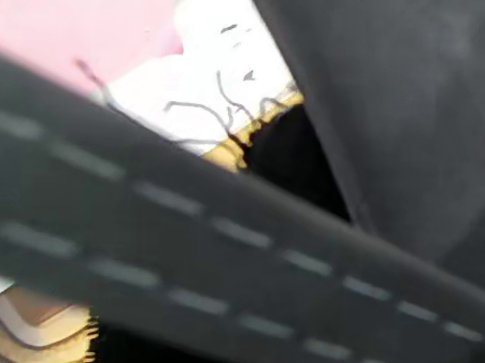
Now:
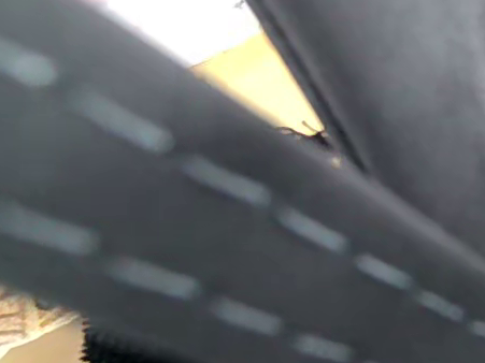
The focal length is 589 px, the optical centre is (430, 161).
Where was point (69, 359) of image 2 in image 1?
out of view
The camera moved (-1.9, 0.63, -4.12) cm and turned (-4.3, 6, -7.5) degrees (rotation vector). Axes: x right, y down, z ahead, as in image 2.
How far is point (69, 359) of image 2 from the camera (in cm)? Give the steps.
Match in image 1: out of view, so can't triangulate
Estimated depth ≈ 45.7 cm
